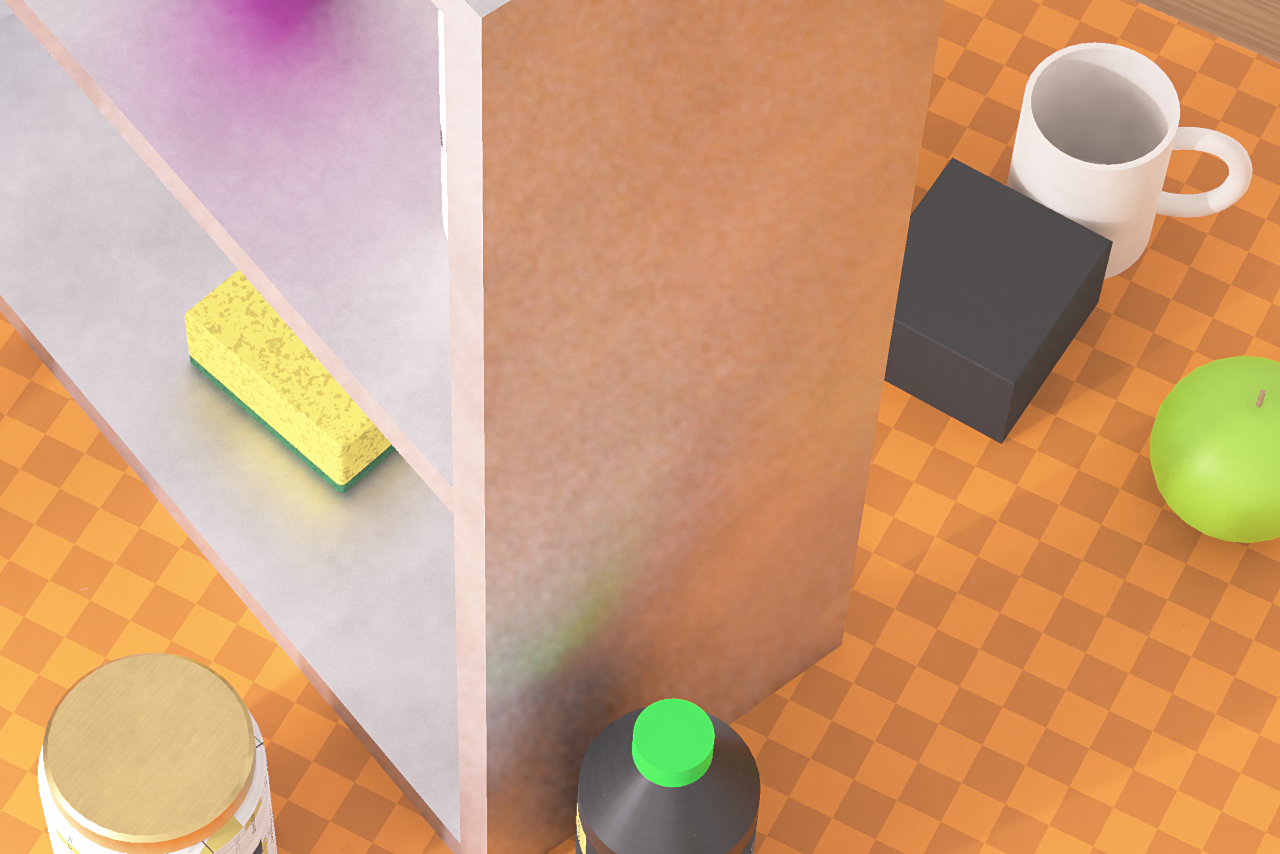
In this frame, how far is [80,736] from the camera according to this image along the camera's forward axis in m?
1.470

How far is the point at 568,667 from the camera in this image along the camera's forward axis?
146.2cm

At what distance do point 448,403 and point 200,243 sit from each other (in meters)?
0.395

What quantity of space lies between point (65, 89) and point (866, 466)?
1.470 ft

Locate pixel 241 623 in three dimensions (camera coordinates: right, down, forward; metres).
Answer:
(-0.165, 0.081, 1.640)

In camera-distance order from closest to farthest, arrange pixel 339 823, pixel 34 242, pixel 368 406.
1. pixel 368 406
2. pixel 339 823
3. pixel 34 242

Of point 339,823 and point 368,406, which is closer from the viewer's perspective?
point 368,406

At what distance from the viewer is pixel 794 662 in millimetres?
1620

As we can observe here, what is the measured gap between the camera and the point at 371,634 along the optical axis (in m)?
1.619

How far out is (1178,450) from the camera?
1632 millimetres

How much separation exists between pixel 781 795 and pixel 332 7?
0.388m

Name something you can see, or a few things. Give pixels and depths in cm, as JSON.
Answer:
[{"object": "jar", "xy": [155, 763], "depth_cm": 146.5}, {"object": "mug", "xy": [1112, 127], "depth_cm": 174.2}]

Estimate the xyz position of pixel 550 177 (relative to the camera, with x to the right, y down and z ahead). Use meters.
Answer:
(-0.026, -0.074, 1.172)

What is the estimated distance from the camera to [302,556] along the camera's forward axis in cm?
163.7

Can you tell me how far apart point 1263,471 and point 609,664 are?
0.305 meters

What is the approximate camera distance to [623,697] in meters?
1.521

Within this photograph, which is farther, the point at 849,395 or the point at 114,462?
the point at 114,462

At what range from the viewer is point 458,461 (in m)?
1.307
